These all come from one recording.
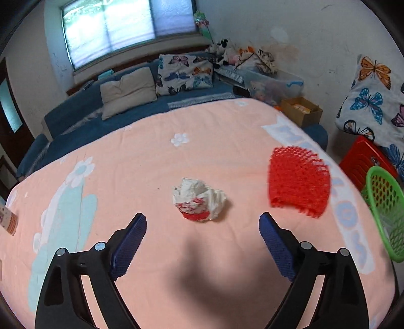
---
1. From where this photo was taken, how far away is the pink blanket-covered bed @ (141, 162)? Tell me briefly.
11.2 in from the camera.
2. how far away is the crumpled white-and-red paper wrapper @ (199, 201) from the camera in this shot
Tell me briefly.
The camera is 6.6 in from the crumpled white-and-red paper wrapper @ (199, 201).
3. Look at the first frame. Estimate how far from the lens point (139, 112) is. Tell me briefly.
The camera is 47.5 in from point (139, 112).
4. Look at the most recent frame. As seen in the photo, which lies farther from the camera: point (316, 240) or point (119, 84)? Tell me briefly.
That would be point (119, 84).
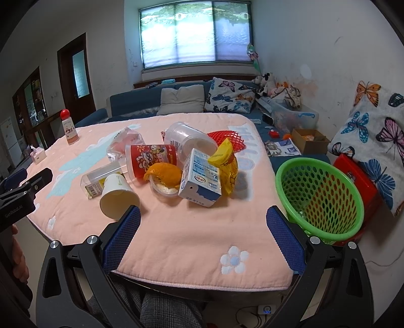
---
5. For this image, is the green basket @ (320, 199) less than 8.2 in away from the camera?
no
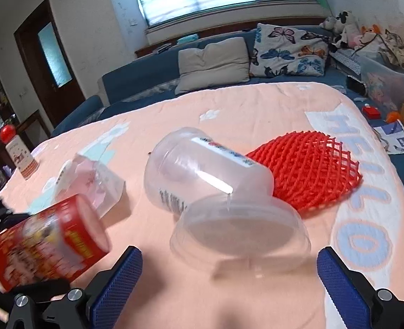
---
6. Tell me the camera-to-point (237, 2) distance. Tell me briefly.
About 78.2 in from the camera.
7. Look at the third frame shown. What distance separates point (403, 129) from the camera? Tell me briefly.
Its depth is about 23.6 in.
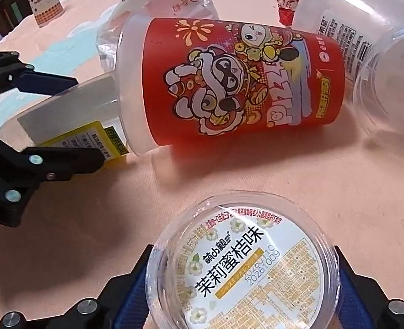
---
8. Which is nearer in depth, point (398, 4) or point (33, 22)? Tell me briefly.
Point (398, 4) is the nearer one.
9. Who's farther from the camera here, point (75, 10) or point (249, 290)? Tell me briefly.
That would be point (75, 10).
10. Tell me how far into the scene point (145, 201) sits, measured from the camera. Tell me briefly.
Close to 6.4 in.
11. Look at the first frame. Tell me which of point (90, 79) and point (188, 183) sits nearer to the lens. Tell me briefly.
The nearer one is point (188, 183).
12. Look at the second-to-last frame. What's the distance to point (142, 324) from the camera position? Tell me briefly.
Its depth is about 5.8 in.
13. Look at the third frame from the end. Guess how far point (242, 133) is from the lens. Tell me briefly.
I'd say 21.0 in.
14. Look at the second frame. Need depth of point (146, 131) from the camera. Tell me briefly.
23.7 in, roughly.
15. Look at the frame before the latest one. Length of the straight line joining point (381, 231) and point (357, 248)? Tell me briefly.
Estimated: 1.4 in.
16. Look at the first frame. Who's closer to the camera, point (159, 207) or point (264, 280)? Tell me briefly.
Going with point (264, 280).
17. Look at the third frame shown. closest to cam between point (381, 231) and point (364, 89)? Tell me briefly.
point (381, 231)
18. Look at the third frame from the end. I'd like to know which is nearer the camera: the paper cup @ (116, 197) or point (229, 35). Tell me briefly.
That's the paper cup @ (116, 197).
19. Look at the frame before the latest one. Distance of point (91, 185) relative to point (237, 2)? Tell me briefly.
It comes to 103.3 in.
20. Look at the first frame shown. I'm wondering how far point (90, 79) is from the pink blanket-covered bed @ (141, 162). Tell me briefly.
That's roughly 81.4 in.
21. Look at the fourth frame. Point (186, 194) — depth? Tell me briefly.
Point (186, 194) sits about 6.3 in away.
